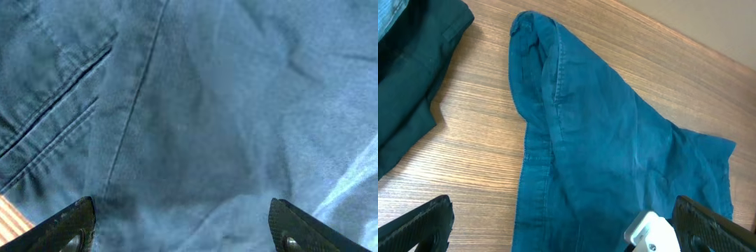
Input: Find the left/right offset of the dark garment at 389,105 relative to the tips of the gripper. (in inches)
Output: Left 7.4 in
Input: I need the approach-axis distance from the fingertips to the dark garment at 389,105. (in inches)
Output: 6.1 in
